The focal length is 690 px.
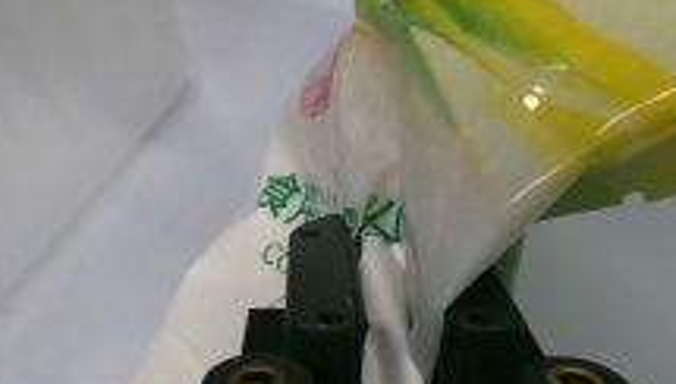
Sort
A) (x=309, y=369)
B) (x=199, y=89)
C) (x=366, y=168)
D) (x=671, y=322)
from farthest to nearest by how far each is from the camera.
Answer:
(x=199, y=89), (x=671, y=322), (x=366, y=168), (x=309, y=369)

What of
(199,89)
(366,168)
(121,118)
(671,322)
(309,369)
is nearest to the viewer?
(309,369)

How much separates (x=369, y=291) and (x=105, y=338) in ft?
0.381

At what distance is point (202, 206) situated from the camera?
0.688 feet

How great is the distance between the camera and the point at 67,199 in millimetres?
202

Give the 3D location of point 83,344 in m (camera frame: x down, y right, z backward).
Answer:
(0.043, -0.072, -0.187)

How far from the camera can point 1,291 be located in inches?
7.58

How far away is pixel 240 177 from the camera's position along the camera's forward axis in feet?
0.703

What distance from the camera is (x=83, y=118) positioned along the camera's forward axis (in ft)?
0.626

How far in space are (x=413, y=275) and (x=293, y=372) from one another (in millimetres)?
31

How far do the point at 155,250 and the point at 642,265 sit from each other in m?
0.137

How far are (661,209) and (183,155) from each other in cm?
14.4

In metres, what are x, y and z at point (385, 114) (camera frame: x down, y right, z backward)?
(-0.013, 0.008, -0.123)

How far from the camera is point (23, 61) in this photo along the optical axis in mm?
163

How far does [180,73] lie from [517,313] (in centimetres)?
16.8

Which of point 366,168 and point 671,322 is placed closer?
point 366,168

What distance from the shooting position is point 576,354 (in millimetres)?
170

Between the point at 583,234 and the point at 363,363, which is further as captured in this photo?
the point at 583,234

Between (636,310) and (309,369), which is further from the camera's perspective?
(636,310)

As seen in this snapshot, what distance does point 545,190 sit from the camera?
9.2 cm

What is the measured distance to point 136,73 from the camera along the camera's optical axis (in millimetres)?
203

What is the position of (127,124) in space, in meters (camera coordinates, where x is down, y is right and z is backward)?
(-0.021, -0.065, -0.210)

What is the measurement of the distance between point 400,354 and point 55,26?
12.6 cm
